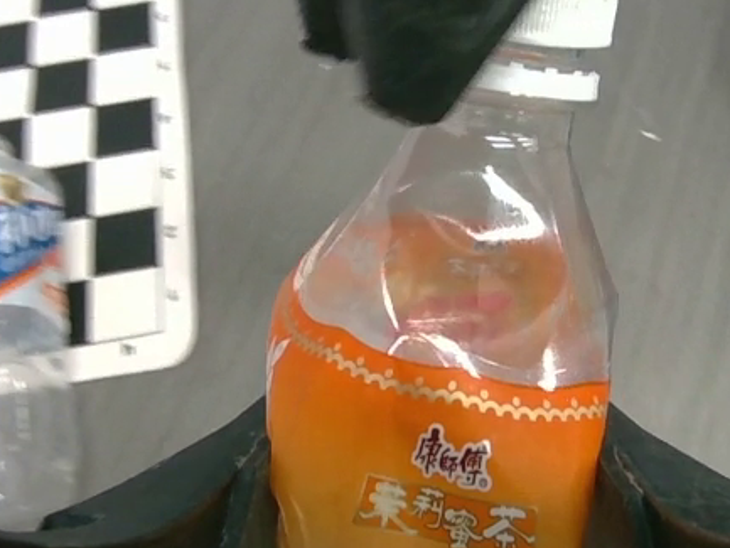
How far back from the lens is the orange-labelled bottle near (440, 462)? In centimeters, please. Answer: 9.0 cm
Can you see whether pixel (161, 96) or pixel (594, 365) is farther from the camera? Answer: pixel (161, 96)
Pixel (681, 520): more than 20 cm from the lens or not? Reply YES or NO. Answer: NO
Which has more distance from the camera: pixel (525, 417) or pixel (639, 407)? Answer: pixel (639, 407)
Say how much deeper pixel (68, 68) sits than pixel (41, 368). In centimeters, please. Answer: 11.8 cm
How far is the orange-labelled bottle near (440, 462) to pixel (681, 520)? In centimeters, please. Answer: 3.1 cm
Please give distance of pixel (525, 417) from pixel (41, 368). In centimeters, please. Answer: 30.6 cm
